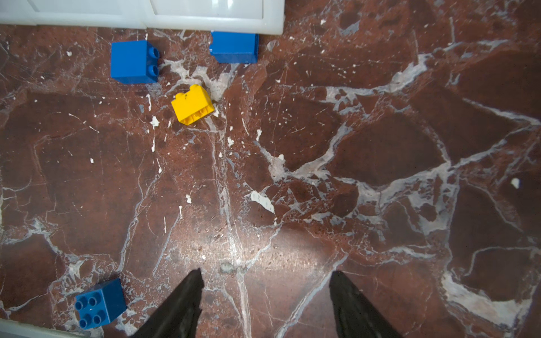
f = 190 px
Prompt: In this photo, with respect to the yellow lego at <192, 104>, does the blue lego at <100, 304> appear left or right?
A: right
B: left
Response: B

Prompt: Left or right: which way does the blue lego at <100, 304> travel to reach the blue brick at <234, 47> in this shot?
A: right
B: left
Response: A

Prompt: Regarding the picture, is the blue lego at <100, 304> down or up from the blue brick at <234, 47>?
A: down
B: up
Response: A

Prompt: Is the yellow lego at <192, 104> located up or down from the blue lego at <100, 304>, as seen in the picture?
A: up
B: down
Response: A

